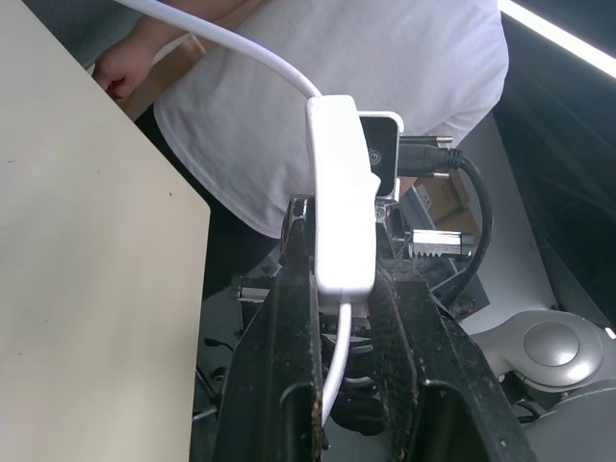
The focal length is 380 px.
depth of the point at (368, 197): 8.7 cm
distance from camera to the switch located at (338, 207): 8.7 cm
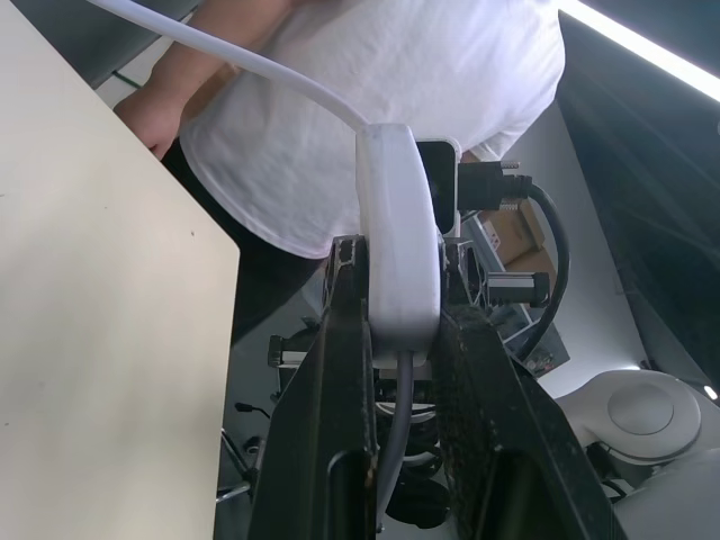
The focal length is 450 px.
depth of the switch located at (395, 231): 8.6 cm
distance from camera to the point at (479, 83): 67.6 cm
